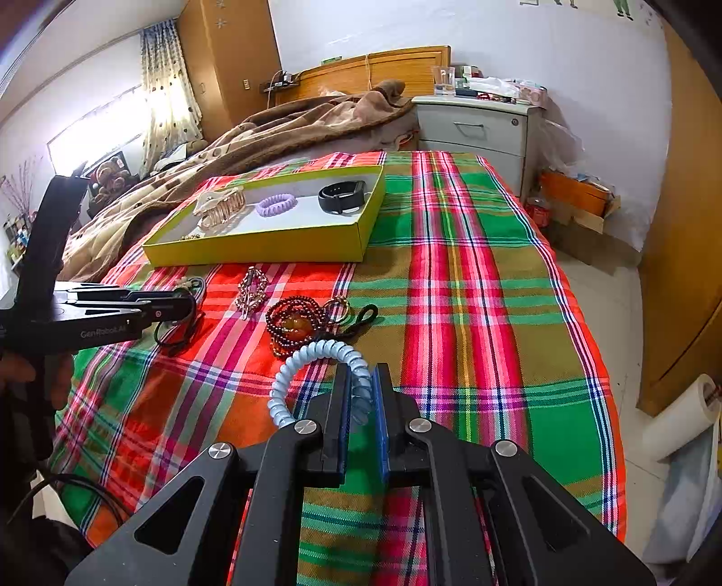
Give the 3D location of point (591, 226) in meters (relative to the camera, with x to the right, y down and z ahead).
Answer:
(0.876, -0.289, 0.741)

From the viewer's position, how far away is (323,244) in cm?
21.1

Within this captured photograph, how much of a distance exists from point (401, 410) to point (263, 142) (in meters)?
0.806

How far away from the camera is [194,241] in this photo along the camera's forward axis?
232mm

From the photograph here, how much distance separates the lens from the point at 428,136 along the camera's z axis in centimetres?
83.5

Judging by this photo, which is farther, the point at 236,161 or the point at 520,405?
the point at 236,161

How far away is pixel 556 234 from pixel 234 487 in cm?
123.2

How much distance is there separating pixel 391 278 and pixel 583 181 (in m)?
1.094

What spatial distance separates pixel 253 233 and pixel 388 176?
220 mm

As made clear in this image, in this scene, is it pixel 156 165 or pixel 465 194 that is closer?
pixel 465 194

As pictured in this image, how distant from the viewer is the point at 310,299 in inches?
7.47

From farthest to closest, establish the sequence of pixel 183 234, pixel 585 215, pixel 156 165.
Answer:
pixel 156 165
pixel 585 215
pixel 183 234

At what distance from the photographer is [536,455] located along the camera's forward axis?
95 mm

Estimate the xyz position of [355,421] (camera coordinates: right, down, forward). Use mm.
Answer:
(-1, 55, 120)

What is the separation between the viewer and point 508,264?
0.191m

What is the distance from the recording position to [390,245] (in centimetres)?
23.0

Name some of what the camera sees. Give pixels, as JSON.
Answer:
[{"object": "pale-blue coil hair tie", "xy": [315, 351]}]

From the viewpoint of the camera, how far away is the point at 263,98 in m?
1.638
